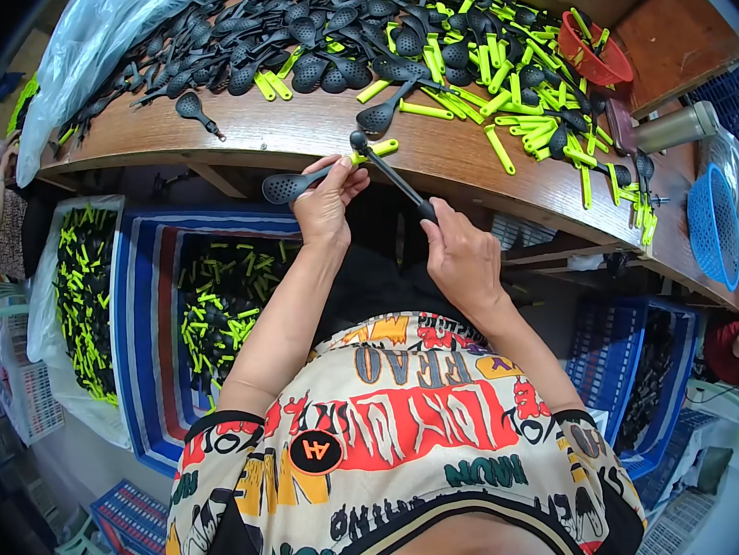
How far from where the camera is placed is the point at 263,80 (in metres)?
0.349

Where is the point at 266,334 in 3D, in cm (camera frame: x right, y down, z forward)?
(-12.0, 6.5, 31.7)

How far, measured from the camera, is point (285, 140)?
351 mm

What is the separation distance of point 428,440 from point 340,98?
41.8 cm

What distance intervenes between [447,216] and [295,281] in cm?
18.2

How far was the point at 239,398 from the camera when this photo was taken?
0.911 ft

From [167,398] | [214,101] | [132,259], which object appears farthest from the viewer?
[167,398]

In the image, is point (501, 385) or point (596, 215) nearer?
point (501, 385)

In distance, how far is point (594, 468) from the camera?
0.155 metres

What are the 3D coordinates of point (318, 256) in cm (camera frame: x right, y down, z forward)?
(-5.8, -2.4, 32.5)

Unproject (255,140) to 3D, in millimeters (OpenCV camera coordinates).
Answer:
(-161, -189, 351)

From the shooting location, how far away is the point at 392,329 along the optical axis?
35.3 cm

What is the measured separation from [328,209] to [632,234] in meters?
0.532

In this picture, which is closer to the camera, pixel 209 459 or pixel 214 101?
pixel 209 459

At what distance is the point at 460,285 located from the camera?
29.1 centimetres

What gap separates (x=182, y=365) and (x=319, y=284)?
103.2 centimetres

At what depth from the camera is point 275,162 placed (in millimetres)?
373

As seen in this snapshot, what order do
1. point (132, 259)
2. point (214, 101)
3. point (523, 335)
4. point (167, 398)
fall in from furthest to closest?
point (167, 398), point (132, 259), point (214, 101), point (523, 335)

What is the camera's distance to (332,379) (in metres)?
0.241

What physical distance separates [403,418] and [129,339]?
0.921 m

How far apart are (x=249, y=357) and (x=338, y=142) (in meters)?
0.289

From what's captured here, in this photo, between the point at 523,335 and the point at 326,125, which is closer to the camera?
the point at 523,335

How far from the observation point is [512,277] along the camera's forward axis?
1.099 metres
